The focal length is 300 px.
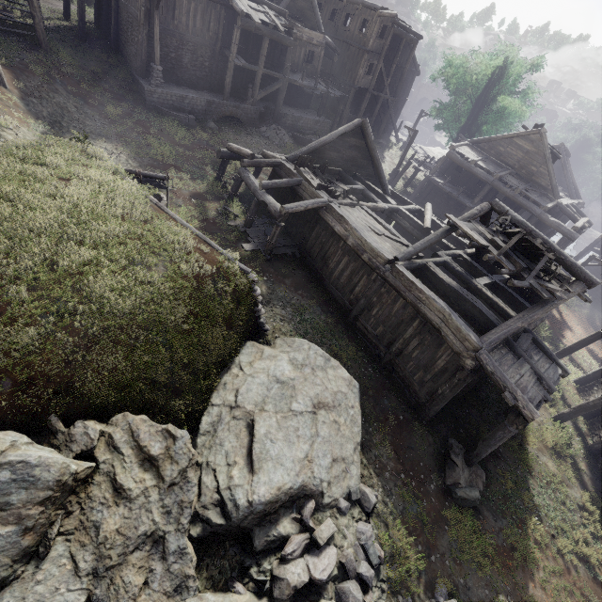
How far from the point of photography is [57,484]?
4977mm

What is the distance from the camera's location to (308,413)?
29.3ft

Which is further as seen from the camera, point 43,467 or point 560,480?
point 560,480

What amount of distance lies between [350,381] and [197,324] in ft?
18.5

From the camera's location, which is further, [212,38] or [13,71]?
[212,38]

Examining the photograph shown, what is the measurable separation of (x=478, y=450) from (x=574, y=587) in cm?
470

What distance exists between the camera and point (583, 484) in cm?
1273

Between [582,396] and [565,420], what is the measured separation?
4.28 metres

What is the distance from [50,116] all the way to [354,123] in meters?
16.2

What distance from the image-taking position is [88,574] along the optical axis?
5.05 metres

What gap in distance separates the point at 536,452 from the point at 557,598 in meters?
5.20

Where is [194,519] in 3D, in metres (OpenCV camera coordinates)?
(-2.45, 5.03, 6.92)

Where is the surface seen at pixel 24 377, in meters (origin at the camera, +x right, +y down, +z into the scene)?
(-5.18, 1.44, 5.65)

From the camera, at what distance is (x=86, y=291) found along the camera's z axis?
6.70 meters

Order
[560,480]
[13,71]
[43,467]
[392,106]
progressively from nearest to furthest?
[43,467], [560,480], [13,71], [392,106]

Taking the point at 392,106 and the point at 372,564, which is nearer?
the point at 372,564

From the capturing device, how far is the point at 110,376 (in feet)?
21.6

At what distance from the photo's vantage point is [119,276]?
717 cm

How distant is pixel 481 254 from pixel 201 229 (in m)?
15.7

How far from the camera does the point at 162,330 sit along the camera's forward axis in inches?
293

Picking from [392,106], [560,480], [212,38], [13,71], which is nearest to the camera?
[560,480]

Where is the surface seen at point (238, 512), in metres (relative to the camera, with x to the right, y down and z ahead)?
(-1.43, 4.84, 6.89)

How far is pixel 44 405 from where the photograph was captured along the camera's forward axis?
5832mm
